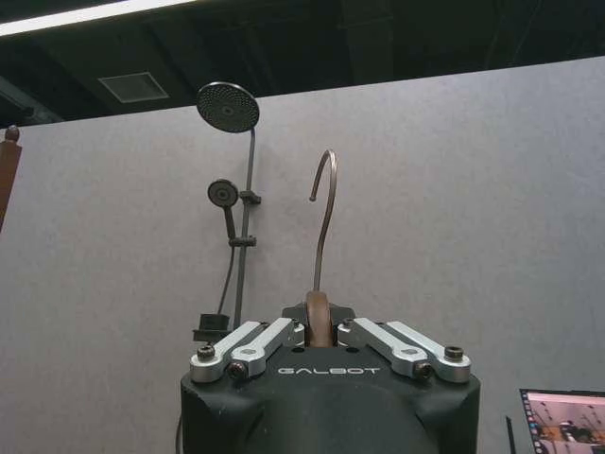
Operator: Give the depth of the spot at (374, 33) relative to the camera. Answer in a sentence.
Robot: The camera is separated from the spot at (374, 33) by 320 cm.
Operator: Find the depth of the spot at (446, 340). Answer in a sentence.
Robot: The range from the camera to the spot at (446, 340) is 125 cm.
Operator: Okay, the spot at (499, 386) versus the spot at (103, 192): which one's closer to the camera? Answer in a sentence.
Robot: Depth-wise, of the spot at (499, 386) and the spot at (103, 192), the nearer is the spot at (499, 386).
